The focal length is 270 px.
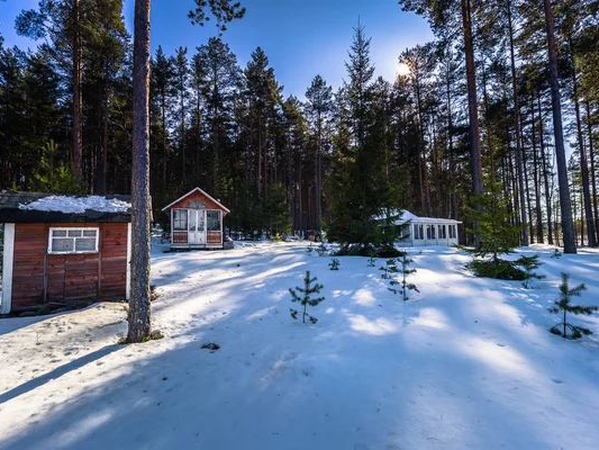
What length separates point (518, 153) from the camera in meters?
19.3

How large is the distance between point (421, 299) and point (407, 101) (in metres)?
23.4

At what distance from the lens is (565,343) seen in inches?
174

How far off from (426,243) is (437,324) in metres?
21.4

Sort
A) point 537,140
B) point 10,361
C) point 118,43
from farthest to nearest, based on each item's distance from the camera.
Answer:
point 537,140 > point 118,43 > point 10,361

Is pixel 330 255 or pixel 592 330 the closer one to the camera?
pixel 592 330

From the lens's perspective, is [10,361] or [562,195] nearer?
[10,361]

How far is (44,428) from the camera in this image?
2718 mm

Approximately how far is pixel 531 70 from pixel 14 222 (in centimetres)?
2216

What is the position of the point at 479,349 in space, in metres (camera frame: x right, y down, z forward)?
(2.72, 1.89, 4.23)

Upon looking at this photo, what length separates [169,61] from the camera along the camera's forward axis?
24.9 metres

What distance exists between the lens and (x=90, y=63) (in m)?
14.9

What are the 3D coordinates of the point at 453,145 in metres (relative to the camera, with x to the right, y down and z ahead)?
(13.53, -6.99, 24.47)

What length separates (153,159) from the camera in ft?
93.9

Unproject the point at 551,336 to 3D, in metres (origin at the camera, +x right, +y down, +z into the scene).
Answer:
(4.16, 1.85, 4.65)

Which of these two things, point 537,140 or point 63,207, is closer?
point 63,207

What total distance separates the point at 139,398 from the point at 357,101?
45.6ft

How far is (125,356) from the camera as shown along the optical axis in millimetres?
4395

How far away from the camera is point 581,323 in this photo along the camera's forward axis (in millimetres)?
5087

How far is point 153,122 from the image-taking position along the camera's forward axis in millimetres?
24116

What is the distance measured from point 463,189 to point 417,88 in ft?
36.2

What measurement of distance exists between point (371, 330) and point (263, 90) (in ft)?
90.2

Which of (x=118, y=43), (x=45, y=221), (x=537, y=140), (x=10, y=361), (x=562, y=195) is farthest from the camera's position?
(x=537, y=140)
